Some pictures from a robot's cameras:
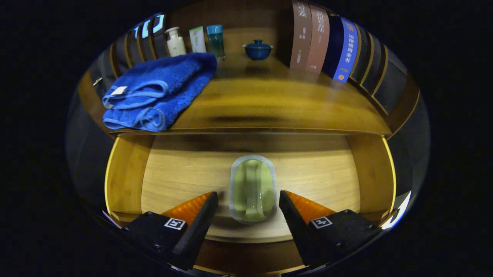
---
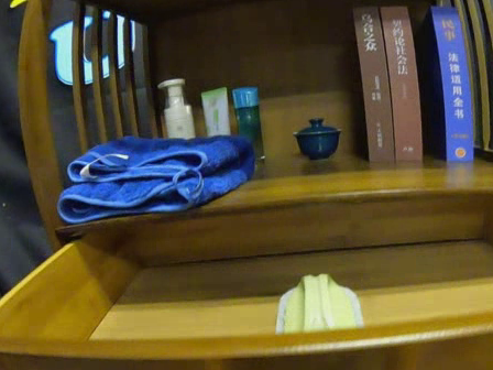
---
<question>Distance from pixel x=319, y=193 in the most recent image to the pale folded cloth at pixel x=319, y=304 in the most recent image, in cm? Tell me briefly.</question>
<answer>approx 11.3 cm</answer>
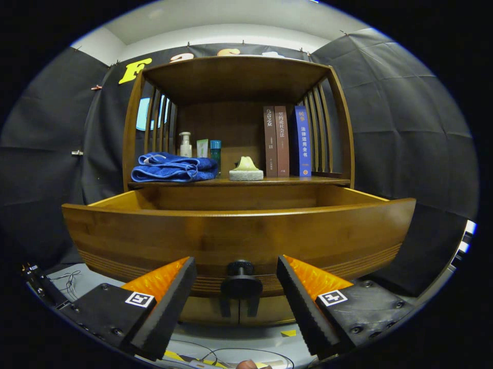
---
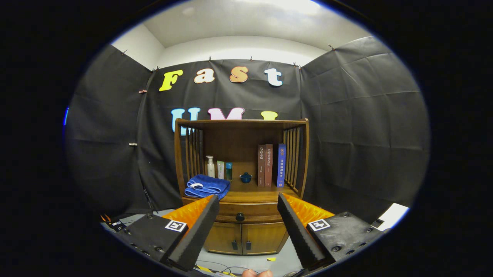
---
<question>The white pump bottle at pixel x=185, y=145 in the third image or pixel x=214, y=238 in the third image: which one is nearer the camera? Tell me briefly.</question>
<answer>Should be pixel x=214, y=238 in the third image.</answer>
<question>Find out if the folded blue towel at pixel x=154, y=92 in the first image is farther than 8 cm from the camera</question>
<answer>yes</answer>
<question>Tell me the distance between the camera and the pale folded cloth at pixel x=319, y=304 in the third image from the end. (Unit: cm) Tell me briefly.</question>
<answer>Estimated at 26.4 cm.</answer>
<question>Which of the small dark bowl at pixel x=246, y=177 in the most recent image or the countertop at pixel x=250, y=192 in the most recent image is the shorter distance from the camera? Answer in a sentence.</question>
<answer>The countertop is the nearer one.</answer>
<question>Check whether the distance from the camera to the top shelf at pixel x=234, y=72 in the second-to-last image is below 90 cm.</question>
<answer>yes</answer>
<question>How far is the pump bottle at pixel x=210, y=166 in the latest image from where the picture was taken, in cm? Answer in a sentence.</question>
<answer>The camera is 70.2 cm from the pump bottle at pixel x=210, y=166 in the latest image.</answer>
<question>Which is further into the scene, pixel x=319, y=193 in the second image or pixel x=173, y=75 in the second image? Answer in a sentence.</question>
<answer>That's pixel x=173, y=75 in the second image.</answer>
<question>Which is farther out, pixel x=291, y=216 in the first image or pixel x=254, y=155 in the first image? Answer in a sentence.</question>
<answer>Pixel x=254, y=155 in the first image is further away.</answer>
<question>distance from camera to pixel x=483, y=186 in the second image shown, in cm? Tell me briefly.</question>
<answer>Maybe 27.8 cm.</answer>
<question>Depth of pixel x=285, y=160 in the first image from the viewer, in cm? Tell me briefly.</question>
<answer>Looks like 23.3 cm.</answer>
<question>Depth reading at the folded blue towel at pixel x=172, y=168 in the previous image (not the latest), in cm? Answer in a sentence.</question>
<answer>Its depth is about 33.5 cm.</answer>
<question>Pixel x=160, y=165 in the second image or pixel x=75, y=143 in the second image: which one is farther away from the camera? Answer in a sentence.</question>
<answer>Pixel x=75, y=143 in the second image is farther.</answer>
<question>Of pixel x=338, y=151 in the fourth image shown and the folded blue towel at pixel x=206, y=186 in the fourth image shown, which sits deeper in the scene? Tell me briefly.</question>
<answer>Pixel x=338, y=151 in the fourth image shown.</answer>
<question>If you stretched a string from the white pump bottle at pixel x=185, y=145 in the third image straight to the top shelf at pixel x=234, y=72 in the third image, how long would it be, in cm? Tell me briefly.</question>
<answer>Roughly 33.5 cm.</answer>
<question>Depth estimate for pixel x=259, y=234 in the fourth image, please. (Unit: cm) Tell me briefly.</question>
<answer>46.0 cm or so.</answer>
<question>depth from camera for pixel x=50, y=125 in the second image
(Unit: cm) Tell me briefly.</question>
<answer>Roughly 35.9 cm.</answer>
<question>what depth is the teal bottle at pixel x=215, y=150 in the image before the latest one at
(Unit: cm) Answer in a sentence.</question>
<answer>It's roughly 56.4 cm from the lens.</answer>
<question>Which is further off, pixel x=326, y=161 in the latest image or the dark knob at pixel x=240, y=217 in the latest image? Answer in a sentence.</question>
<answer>Pixel x=326, y=161 in the latest image is farther.</answer>
